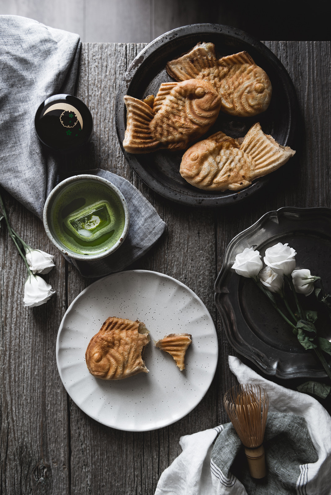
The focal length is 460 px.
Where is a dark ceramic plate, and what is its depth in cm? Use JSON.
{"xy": [233, 126], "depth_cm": 58.2}
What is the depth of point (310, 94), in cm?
59.5
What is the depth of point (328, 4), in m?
0.764
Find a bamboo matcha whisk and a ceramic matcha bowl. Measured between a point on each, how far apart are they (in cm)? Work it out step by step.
Bamboo matcha whisk: at (249, 423), depth ~ 55.4 cm
Ceramic matcha bowl: at (86, 217), depth ~ 56.3 cm
Gap in the image plane ~ 31.8 cm
Depth gap = 56.3 - 55.4 = 0.9 cm
Total distance = sqrt(gap in the image plane**2 + depth gap**2) = sqrt(31.8**2 + 0.9**2) = 31.8 cm
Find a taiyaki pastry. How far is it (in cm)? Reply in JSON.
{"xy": [233, 160], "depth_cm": 56.8}
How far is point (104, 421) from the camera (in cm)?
58.3
